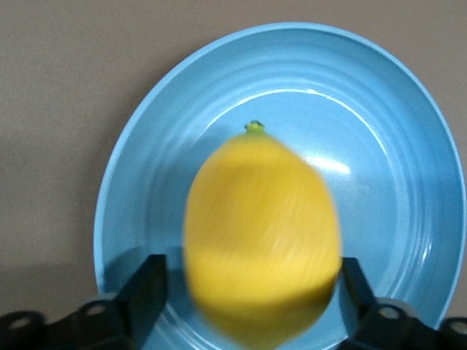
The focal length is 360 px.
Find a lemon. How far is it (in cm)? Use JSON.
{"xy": [264, 237], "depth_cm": 11.9}
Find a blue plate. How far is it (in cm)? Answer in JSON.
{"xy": [330, 93], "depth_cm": 19.5}
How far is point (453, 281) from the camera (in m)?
0.21
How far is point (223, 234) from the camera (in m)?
0.12
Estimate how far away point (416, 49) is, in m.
0.23
